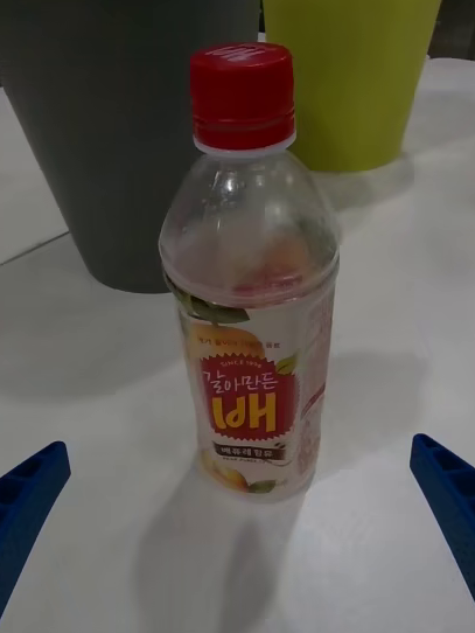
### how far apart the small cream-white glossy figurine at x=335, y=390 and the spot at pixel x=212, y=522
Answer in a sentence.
I can't find the small cream-white glossy figurine in this picture.

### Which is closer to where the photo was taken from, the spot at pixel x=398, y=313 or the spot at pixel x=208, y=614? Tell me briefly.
Looks like the spot at pixel x=208, y=614.

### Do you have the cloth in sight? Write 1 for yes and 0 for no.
0

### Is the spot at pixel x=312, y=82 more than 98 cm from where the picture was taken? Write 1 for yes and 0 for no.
0

